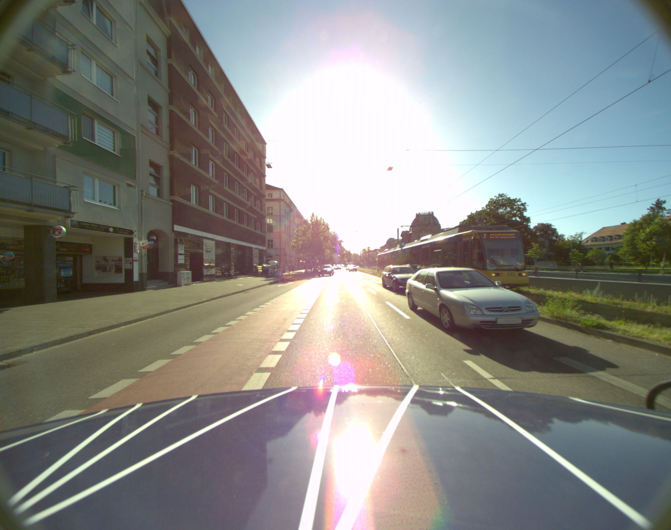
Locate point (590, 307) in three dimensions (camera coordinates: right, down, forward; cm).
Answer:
(863, 136, 801)

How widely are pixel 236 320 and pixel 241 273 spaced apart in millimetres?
25630

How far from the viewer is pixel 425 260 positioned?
54.2ft

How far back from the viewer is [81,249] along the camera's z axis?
12.8 m

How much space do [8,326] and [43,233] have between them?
471 cm

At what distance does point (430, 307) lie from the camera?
19.9ft

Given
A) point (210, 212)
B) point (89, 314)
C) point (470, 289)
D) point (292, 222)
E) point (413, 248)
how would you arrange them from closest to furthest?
point (470, 289)
point (89, 314)
point (413, 248)
point (210, 212)
point (292, 222)

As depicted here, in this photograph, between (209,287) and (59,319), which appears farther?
(209,287)

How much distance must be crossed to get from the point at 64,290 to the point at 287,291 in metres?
11.7

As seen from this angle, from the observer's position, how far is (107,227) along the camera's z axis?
11641 millimetres

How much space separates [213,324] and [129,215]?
10447 mm

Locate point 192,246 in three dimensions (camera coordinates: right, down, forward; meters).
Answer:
(-11.23, -1.66, 18.41)

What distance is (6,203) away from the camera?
298 inches

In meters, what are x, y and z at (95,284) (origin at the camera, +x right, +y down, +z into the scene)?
(-13.71, 0.97, 13.39)

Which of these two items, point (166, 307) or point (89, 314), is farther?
point (166, 307)

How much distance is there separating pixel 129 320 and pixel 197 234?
1309 cm

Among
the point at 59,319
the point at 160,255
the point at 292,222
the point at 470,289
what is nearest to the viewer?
the point at 470,289

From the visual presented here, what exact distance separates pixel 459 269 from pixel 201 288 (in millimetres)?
16751

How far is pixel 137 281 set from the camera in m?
13.6

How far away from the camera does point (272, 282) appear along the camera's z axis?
76.0 feet

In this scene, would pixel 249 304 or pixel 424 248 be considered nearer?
pixel 249 304

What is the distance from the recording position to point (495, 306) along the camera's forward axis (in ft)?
15.6

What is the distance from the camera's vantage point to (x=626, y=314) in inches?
269
